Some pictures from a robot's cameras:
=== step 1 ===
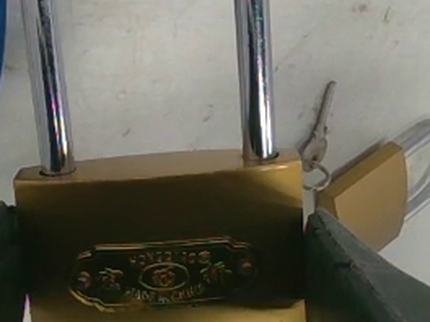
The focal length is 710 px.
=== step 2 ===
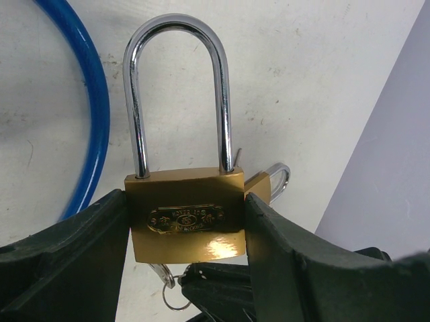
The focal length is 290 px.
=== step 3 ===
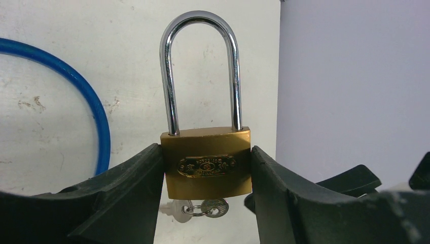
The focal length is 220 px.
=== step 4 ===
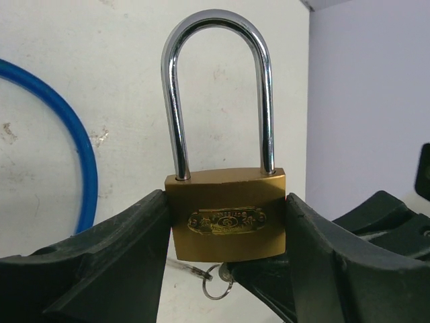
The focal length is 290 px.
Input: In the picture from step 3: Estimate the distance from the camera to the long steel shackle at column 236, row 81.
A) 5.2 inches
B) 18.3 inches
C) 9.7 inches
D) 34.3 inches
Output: A) 5.2 inches
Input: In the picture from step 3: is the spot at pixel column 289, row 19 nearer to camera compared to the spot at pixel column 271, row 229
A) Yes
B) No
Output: B) No
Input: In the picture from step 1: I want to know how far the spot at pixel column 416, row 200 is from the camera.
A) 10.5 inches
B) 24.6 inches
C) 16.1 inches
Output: C) 16.1 inches
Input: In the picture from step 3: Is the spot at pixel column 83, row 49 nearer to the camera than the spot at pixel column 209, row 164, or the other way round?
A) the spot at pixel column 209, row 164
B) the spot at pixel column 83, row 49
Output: A) the spot at pixel column 209, row 164
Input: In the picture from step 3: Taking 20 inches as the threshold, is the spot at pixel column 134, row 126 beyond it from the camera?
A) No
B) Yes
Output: A) No
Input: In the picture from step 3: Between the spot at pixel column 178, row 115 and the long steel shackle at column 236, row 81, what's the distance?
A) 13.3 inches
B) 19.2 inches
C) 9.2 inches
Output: C) 9.2 inches
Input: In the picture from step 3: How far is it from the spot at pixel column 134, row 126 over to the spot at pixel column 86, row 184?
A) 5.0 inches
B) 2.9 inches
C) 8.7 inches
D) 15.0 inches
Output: C) 8.7 inches
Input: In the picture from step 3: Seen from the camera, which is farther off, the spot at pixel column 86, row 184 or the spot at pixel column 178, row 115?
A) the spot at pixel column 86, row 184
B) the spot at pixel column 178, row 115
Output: B) the spot at pixel column 178, row 115
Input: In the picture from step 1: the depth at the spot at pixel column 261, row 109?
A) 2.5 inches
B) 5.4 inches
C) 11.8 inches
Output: B) 5.4 inches
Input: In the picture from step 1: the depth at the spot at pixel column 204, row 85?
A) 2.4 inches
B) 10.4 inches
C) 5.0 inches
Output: B) 10.4 inches
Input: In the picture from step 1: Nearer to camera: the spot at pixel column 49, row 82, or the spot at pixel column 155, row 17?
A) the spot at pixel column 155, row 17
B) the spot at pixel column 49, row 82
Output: B) the spot at pixel column 49, row 82
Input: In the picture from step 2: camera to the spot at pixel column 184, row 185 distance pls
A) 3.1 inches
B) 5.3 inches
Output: B) 5.3 inches
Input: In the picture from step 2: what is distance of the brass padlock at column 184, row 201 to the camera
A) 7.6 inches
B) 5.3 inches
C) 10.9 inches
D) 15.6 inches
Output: B) 5.3 inches
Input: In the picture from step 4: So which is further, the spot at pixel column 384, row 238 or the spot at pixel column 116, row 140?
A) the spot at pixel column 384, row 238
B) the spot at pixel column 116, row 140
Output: B) the spot at pixel column 116, row 140
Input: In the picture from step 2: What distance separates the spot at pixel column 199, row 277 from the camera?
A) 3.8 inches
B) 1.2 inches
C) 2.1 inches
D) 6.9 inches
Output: D) 6.9 inches
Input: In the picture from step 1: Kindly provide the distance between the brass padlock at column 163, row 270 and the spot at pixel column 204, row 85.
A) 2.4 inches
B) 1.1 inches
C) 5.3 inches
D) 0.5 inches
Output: C) 5.3 inches
